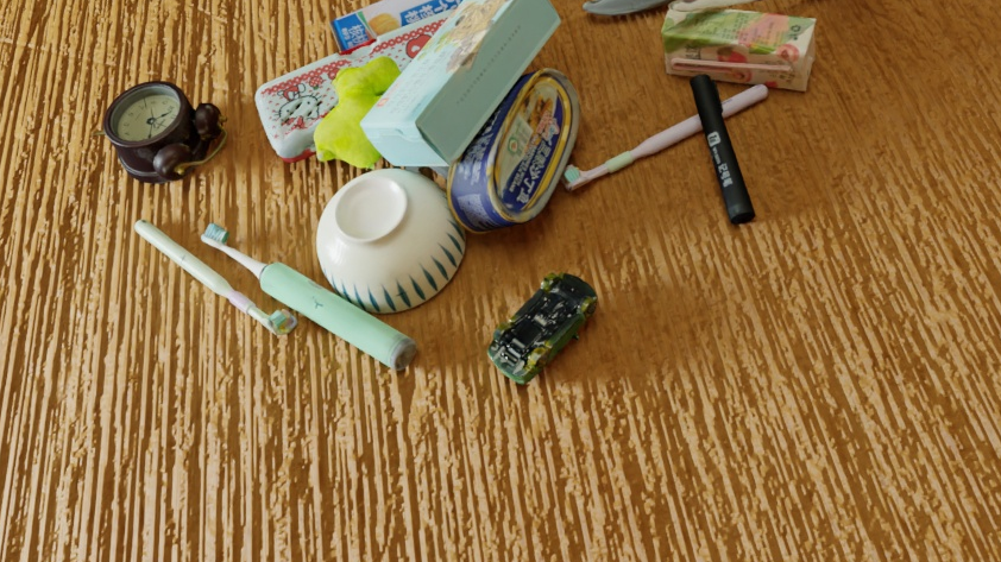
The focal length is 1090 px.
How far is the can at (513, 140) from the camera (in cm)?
86.4
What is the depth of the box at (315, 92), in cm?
94.4
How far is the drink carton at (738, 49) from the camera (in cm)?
91.4
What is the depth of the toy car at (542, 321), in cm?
78.8
